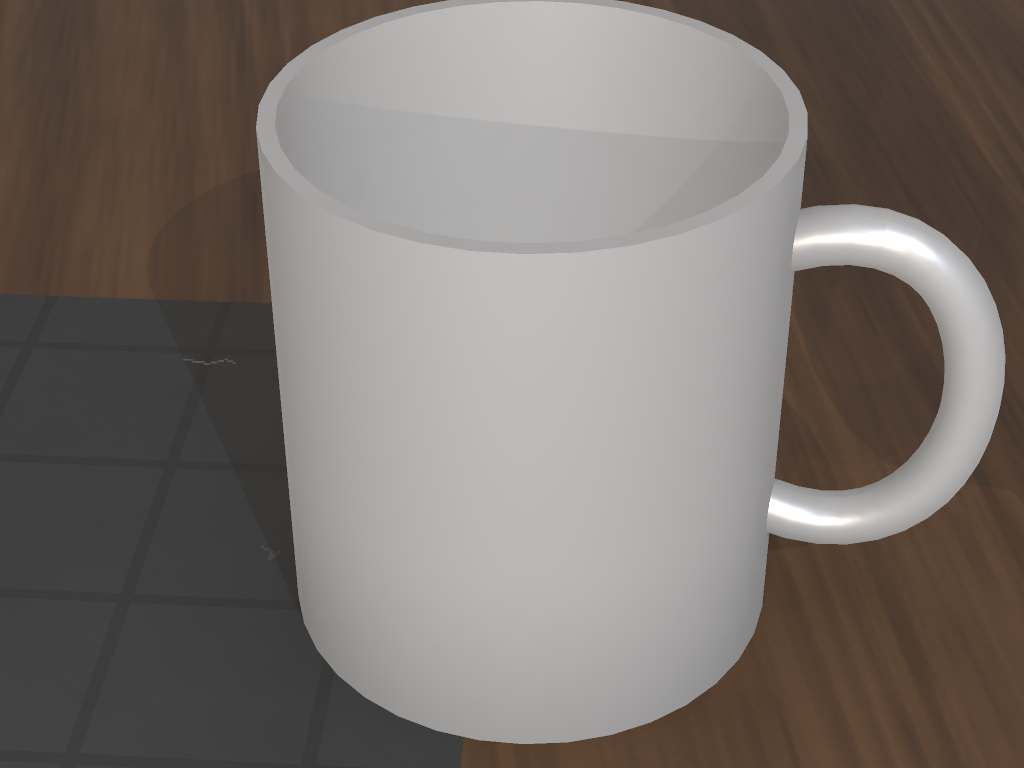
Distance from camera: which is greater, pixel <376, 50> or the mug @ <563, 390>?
That's pixel <376, 50>.

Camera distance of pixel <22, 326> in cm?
44.2 centimetres, roughly.

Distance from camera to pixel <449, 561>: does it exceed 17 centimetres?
yes

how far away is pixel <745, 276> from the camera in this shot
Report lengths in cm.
29.6 centimetres or so.

